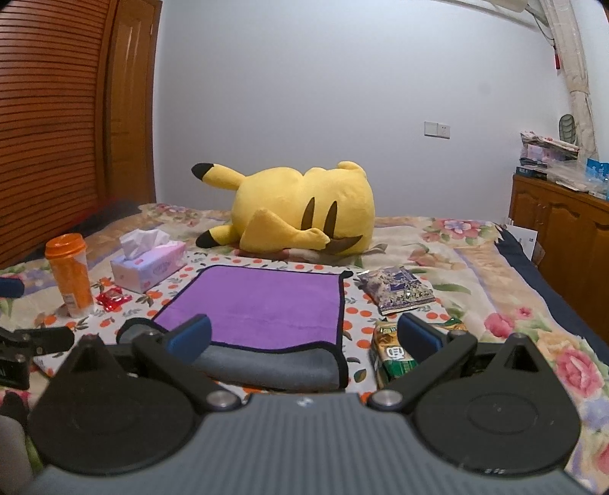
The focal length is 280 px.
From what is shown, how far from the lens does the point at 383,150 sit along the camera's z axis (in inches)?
64.44

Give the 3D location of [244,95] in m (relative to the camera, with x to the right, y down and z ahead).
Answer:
(-0.403, -1.023, 1.641)

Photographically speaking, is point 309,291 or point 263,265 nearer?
point 309,291

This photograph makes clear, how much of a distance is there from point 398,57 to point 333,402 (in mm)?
1922

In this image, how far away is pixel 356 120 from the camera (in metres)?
1.601

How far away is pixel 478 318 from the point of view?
0.455m

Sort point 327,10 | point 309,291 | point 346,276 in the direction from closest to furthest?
point 309,291 < point 346,276 < point 327,10

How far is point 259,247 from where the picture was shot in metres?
0.696

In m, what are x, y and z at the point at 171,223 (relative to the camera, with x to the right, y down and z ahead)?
(-0.488, -0.095, 0.945)

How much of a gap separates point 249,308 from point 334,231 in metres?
0.323

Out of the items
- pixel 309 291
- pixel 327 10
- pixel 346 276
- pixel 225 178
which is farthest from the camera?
pixel 327 10

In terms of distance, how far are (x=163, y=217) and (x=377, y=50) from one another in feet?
5.144

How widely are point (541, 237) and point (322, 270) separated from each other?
55.89 inches

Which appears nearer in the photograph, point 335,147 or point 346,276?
point 346,276

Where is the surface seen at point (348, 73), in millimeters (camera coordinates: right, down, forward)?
(263, -1094, 1500)

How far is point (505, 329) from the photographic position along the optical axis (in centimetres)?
42.0

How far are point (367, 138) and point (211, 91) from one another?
111.0 cm

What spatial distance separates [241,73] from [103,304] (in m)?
1.735

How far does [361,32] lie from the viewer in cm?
138.0

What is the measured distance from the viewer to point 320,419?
50mm

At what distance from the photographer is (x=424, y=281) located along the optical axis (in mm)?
587

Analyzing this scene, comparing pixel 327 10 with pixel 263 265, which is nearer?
pixel 263 265

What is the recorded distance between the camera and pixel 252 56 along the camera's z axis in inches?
60.59
